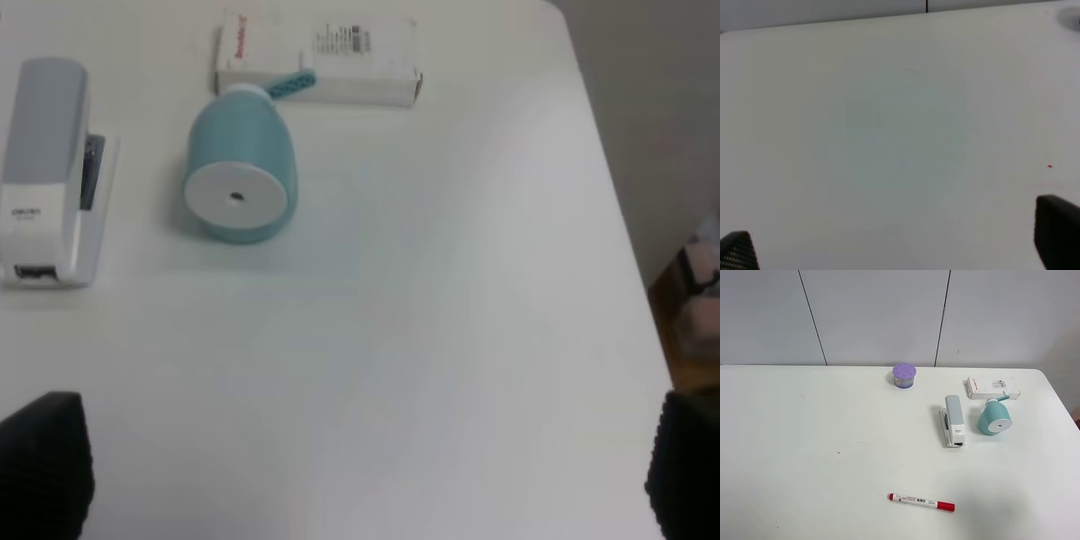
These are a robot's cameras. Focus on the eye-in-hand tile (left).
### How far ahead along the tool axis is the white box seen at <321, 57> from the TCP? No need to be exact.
443 millimetres in the pointing direction.

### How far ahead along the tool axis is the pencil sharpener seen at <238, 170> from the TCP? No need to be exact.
275 millimetres in the pointing direction.

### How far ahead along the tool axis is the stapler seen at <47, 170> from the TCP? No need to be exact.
288 millimetres in the pointing direction.

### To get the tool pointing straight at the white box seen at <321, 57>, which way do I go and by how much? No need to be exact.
20 millimetres to the left and 22 millimetres up, roughly.

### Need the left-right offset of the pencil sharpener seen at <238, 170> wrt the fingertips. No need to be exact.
Just about 62 millimetres to the left.

